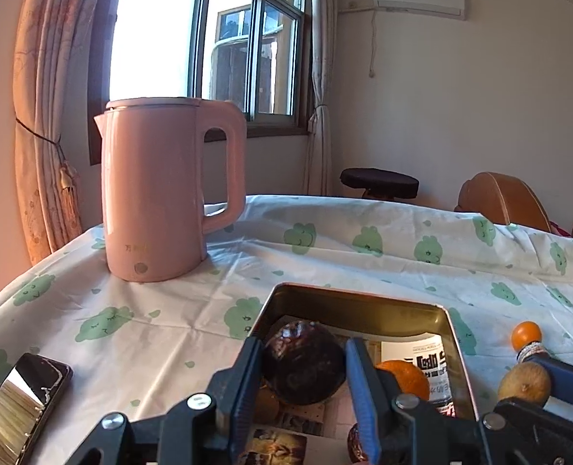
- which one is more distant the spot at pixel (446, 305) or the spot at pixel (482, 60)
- the spot at pixel (482, 60)
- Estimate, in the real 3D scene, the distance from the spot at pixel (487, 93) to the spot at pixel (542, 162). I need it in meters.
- approximately 0.74 metres
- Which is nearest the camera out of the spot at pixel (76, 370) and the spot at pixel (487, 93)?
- the spot at pixel (76, 370)
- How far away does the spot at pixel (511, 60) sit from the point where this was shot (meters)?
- approximately 1.61 metres
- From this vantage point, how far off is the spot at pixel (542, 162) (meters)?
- approximately 1.74 metres
